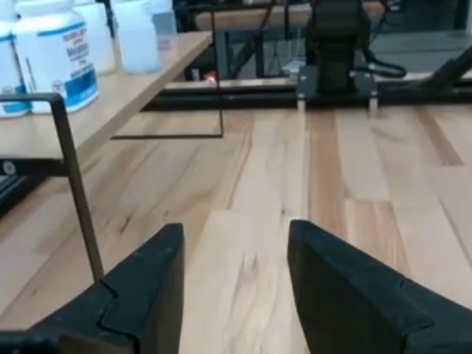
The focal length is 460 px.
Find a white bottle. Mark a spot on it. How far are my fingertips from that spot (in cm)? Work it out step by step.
Where the fingertips would meet: pixel (234, 243), depth ≈ 11.0 cm
White bottle: pixel (49, 30), depth ≈ 28.4 cm
Ahead = object depth - fingertip depth = 28.4 - 11.0 = 17.4 cm
Right of the fingertips ≈ -10.0 cm
Down from the fingertips ≈ -10.3 cm
Distance = √(ahead² + right² + down²) = √(17.4² + (-10.0)² + (-10.3)²) = 22.6 cm
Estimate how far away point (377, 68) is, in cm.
73.7
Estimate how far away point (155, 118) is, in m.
0.743
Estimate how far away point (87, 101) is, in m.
0.321
